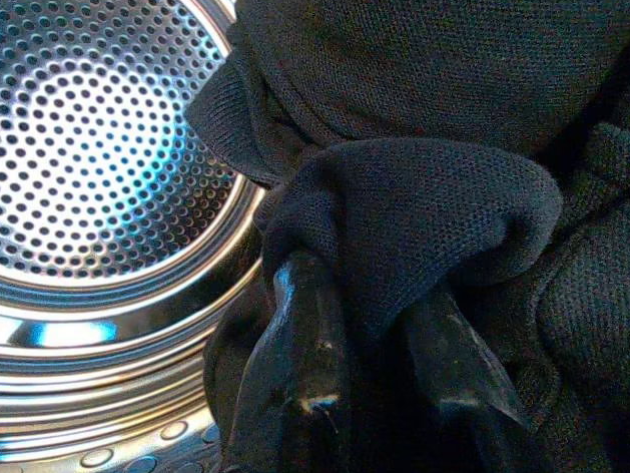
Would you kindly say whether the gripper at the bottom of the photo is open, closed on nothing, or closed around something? Closed around dark fabric
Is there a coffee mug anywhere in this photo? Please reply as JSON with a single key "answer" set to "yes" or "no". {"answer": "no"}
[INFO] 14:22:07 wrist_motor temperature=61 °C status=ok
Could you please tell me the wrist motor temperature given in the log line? 61 °C
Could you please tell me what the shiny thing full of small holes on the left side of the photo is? A perforated metal drum
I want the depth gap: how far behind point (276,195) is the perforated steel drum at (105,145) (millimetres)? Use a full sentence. Compared with point (276,195), the perforated steel drum at (105,145) is farther from the lens by 318 mm.
